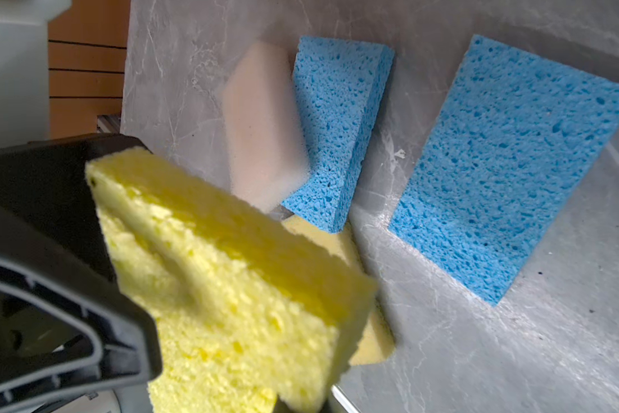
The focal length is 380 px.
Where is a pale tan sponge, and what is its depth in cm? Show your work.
Pixel: (263, 132)
Edges: (255, 42), (273, 207)
Size in pixels = √((273 - 255)² + (207 - 42)²) = 166 px
Physical size ≈ 11.8 cm
Depth = focal length · physical size / size in pixels = 380 · 11.8 / 166 = 27.0 cm
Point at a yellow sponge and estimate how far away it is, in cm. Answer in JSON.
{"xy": [260, 308], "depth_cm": 7.3}
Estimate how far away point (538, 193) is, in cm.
19.1
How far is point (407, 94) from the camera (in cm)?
24.7
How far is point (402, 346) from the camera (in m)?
0.276
